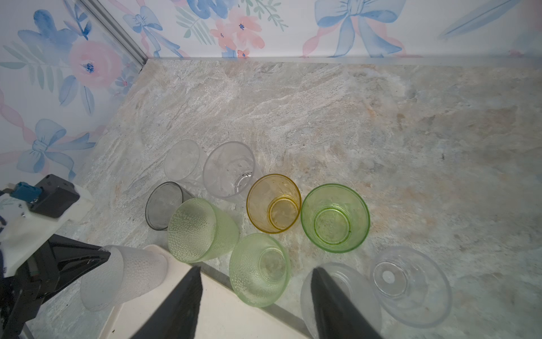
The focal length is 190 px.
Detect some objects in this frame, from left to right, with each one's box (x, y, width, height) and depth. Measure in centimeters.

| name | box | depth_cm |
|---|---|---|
| white tray | [99, 245, 208, 94] | 28.8 |
| light green textured cup | [168, 198, 71, 65] | 24.5 |

